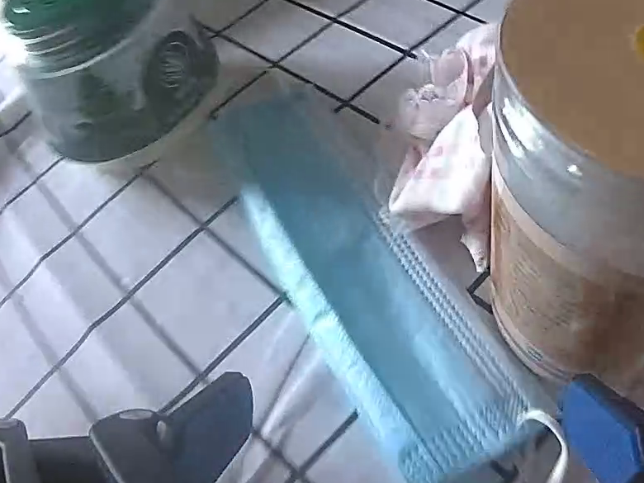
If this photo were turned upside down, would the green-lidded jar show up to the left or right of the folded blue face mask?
right
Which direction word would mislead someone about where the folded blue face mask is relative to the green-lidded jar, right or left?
left
